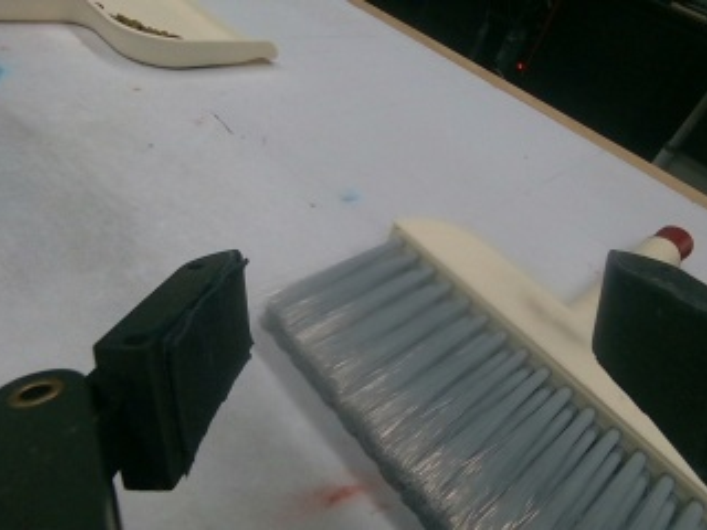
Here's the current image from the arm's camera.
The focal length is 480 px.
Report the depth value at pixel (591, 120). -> 162 centimeters
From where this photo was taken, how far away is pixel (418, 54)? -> 46 centimeters
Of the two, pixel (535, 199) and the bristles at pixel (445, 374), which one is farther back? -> pixel (535, 199)
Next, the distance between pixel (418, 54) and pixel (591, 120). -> 143 centimeters
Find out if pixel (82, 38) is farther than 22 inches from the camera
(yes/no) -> no
